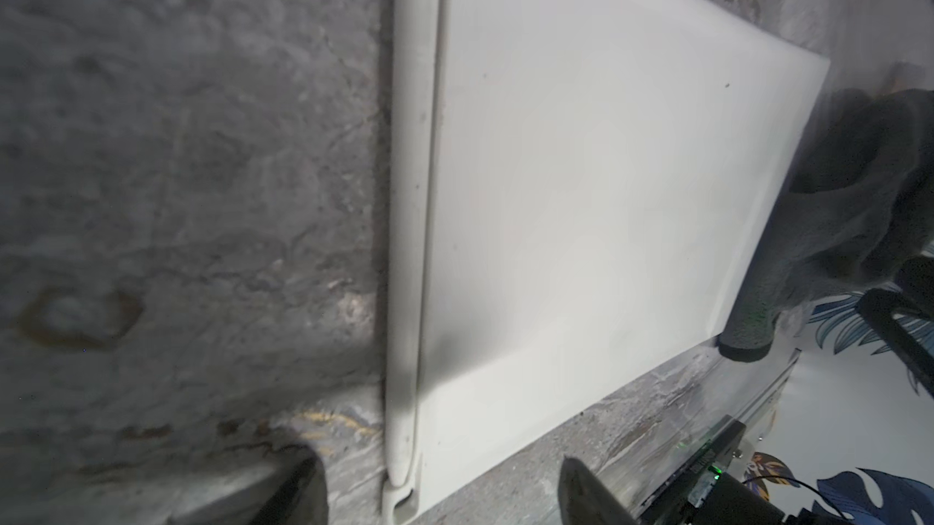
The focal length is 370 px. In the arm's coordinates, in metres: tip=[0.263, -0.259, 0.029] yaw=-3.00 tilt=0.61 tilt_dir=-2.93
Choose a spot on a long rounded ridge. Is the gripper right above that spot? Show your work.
Long rounded ridge: at (409, 219)
Going straight down, the gripper lands at: (408, 433)
Offset right in the picture ≈ 0.003 m
Offset up in the picture ≈ 0.062 m
Picture right, in the arm's axes = (cos(yaw), sin(yaw)) = (cos(-3.00), sin(-3.00)) = (-0.990, -0.141)
Picture up, in the arm's axes = (-sin(yaw), cos(yaw)) = (0.141, -0.990)
Move = offset right · picture right + offset up · picture up = 0.003 · (-0.990, -0.141) + 0.062 · (0.141, -0.990) = (0.006, -0.062) m
Goal = tip + move = (0.263, -0.259) + (0.006, -0.062) = (0.269, -0.321) m
Distance to move = √(0.006² + (-0.062)²) = 0.062 m
Lined up (within 0.02 m)? 0.062 ≥ 0.02, so no
